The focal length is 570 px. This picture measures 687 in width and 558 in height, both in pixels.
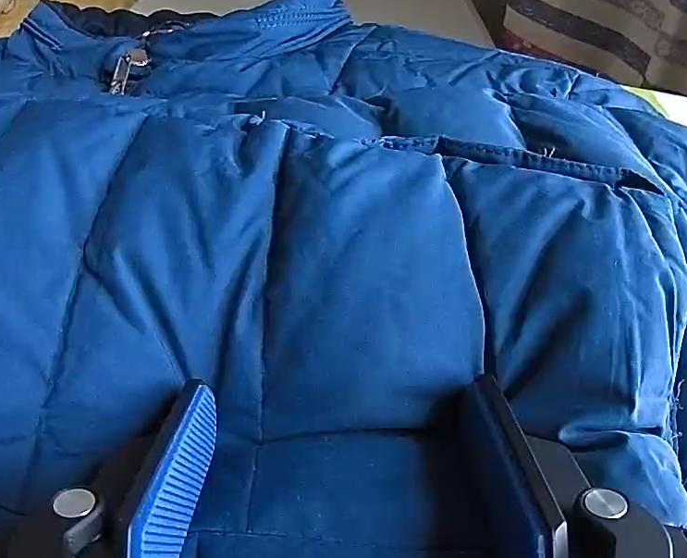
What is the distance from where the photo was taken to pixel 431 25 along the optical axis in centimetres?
67.5

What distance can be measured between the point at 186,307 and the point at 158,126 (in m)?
0.066

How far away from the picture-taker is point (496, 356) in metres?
0.115

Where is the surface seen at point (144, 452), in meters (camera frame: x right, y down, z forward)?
(-0.033, 0.029, 0.088)

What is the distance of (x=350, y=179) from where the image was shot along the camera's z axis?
139mm

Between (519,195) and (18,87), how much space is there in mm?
216

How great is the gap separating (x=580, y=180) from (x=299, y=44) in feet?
0.507

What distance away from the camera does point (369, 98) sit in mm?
198

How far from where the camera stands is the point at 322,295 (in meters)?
0.119

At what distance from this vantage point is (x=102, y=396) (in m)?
0.104

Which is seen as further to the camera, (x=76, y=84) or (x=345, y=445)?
(x=76, y=84)

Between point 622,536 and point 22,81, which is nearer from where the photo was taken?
point 622,536

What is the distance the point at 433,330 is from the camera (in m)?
0.116

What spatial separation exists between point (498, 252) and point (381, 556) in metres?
0.072

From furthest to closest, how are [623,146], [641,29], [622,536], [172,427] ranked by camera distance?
[641,29] → [623,146] → [172,427] → [622,536]

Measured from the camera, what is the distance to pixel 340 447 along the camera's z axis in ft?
0.348

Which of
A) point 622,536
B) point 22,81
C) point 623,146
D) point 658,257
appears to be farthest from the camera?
point 22,81

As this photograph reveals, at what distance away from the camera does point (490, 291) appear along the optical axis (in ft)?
0.403

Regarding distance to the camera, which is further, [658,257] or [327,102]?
[327,102]

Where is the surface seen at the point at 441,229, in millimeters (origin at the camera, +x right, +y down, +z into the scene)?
(23, -11, 131)

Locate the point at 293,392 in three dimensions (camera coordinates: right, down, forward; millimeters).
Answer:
(-10, 22, 110)

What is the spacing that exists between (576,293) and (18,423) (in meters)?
0.121

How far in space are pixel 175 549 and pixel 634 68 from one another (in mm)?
690
